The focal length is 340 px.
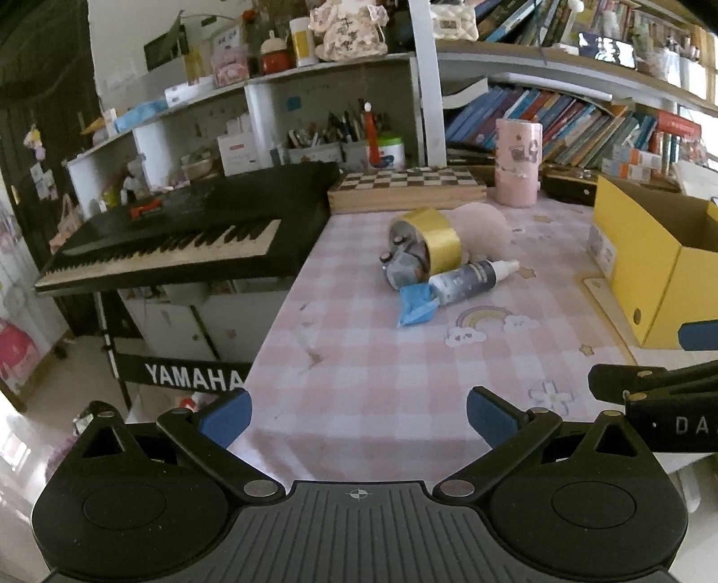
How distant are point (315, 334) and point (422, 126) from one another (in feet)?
1.78

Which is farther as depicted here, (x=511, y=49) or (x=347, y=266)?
(x=511, y=49)

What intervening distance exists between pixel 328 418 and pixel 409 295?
0.497 ft

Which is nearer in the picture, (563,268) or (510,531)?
(510,531)

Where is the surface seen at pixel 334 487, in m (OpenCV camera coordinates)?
(-0.005, 0.036, 0.060)

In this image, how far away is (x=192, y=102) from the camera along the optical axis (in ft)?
2.18

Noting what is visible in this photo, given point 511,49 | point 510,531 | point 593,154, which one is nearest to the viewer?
point 510,531

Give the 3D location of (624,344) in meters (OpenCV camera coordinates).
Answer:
(0.267, 0.036, 0.262)

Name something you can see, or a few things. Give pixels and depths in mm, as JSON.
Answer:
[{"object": "pink cylinder", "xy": [518, 164], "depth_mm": 509}, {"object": "open yellow box", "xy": [646, 265], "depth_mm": 244}, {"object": "pink plush toy", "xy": [483, 224], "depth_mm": 371}, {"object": "black keyboard", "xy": [180, 238], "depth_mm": 598}, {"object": "chessboard box", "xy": [406, 186], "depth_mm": 561}, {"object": "gold tape roll", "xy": [433, 238], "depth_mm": 338}]

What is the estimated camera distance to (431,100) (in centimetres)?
57.4

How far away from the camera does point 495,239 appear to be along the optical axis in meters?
0.38

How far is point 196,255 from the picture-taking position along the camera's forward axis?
0.53 metres

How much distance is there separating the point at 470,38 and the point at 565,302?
56.7cm

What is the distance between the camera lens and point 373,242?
0.49 meters

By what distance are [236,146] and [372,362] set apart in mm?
751

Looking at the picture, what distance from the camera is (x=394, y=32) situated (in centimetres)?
54.5

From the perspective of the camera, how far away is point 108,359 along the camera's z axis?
93.3 cm

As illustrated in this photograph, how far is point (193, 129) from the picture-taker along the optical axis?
3.000 ft
